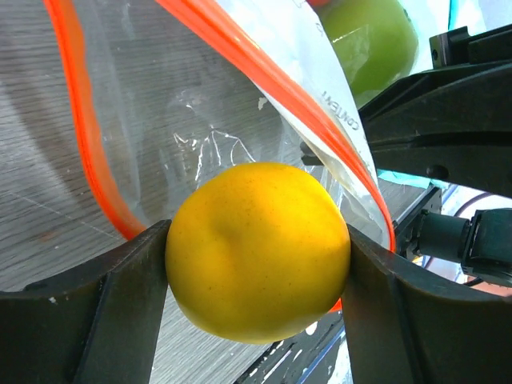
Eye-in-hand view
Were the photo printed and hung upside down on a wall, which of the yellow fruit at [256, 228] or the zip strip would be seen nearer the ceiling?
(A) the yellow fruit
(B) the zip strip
(A) the yellow fruit
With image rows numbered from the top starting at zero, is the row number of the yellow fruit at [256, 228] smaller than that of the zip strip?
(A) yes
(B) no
(B) no
